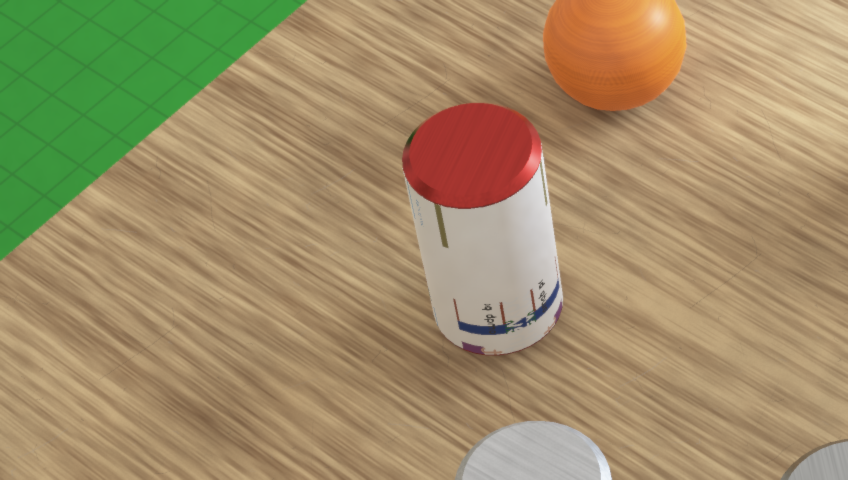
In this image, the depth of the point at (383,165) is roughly 1.2 m.
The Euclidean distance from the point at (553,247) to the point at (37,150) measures 1.3 m.
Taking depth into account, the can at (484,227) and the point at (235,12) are 1.4 m apart.
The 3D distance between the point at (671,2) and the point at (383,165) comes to 0.2 m.
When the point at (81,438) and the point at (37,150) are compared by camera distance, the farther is the point at (37,150).
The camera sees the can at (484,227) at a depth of 1.1 m.
